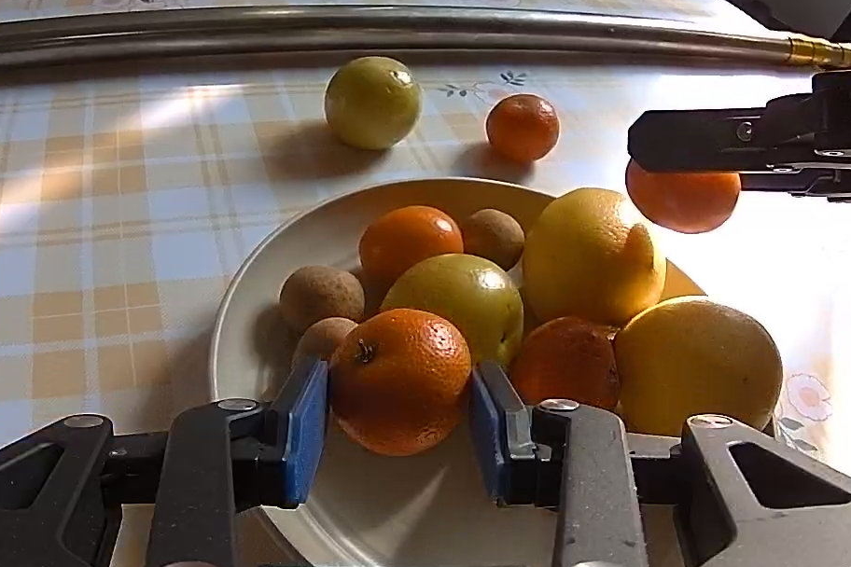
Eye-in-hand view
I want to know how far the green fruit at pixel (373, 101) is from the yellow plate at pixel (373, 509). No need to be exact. around 19 centimeters
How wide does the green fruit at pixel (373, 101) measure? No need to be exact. around 5 centimeters
